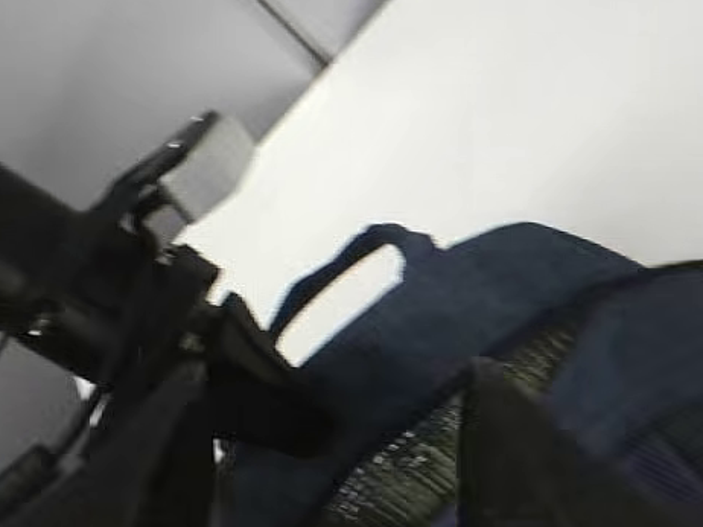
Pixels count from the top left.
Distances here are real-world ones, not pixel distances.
Distance from point (547, 146) to point (615, 5)?
My estimate is 12.4 centimetres.
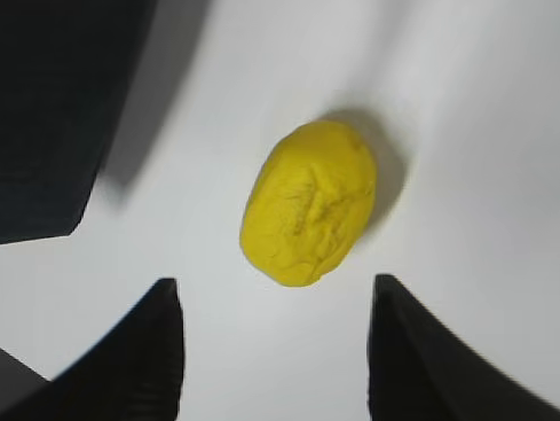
Distance from point (525, 201) to the lemon seen at (308, 203)?
My estimate is 8.0 centimetres.
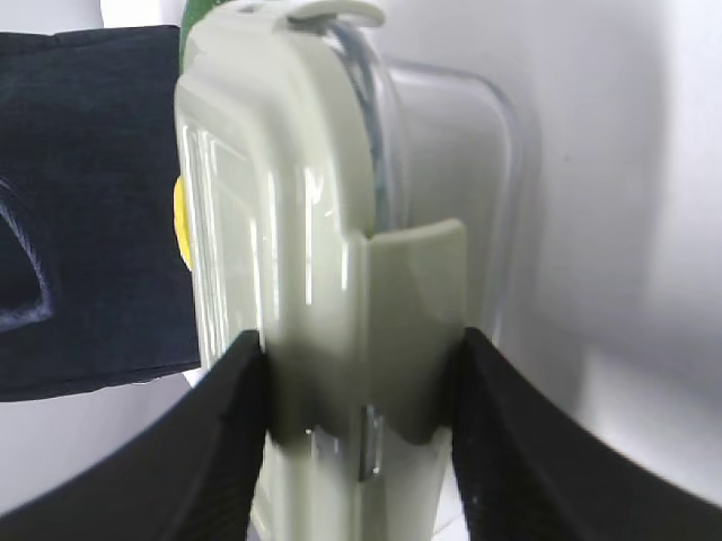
Distance from point (103, 479) to point (403, 516)?
My estimate is 6.4 centimetres.
